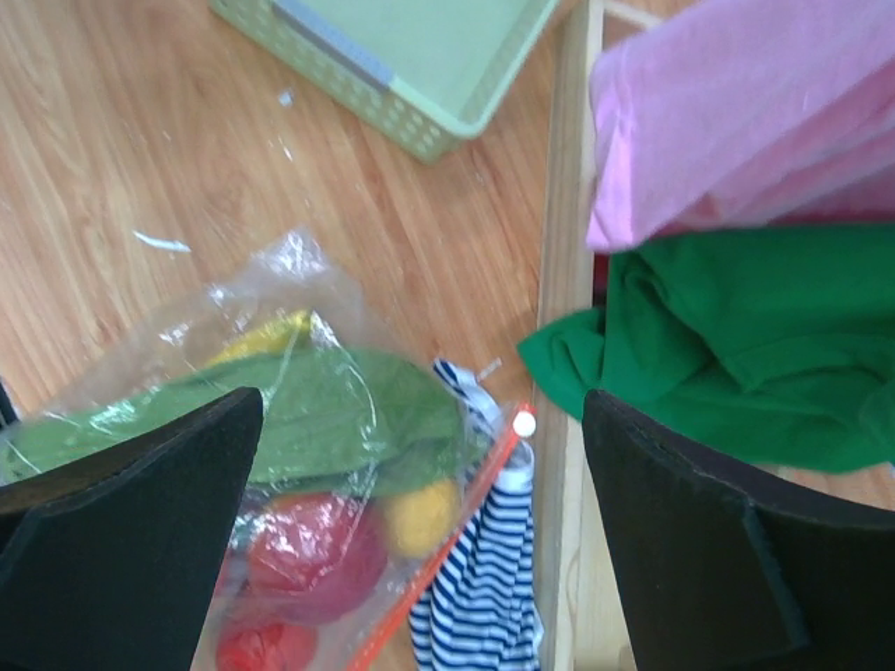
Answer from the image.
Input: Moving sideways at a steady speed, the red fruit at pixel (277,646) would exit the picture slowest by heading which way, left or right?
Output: Right
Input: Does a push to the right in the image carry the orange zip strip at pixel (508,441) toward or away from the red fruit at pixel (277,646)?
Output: Away from
